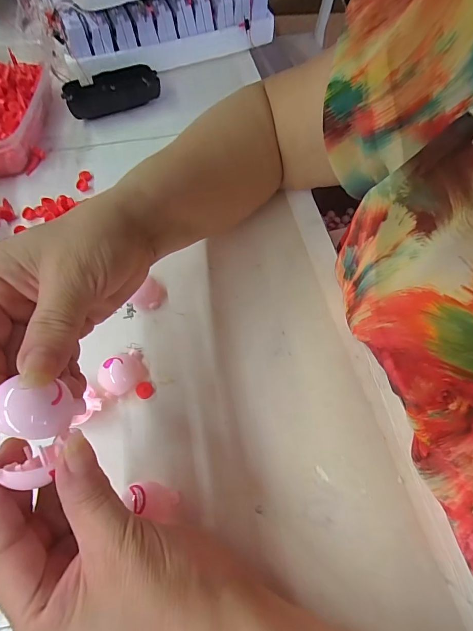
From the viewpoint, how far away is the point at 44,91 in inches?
16.05

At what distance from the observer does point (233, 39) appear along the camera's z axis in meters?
0.487

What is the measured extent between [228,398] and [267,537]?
9.5 cm

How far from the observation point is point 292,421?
25.1 cm

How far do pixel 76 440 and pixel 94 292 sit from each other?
0.069m

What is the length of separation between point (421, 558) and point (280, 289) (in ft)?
0.694

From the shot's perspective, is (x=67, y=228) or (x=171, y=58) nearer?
(x=67, y=228)

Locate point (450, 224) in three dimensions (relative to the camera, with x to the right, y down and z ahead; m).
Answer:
(0.122, -0.051, 0.206)

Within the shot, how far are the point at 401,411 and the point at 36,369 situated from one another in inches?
9.39

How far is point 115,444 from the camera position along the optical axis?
239mm

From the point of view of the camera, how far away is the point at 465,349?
0.201m

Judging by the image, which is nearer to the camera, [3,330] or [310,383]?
[3,330]

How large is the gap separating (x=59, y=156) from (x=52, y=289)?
0.316 m

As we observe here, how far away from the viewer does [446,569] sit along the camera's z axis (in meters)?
0.204

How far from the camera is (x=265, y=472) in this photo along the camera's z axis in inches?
9.17

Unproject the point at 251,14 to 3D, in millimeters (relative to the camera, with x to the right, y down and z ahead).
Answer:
(19, -386, 475)

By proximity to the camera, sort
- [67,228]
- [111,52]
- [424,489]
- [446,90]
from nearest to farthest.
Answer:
[67,228]
[446,90]
[424,489]
[111,52]

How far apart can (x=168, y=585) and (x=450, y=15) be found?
0.298m

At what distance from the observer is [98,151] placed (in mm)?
400

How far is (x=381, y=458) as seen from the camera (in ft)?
0.772

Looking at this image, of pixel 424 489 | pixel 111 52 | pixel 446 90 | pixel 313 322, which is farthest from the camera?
pixel 111 52

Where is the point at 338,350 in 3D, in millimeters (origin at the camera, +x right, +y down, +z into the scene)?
(81, 29, 277)
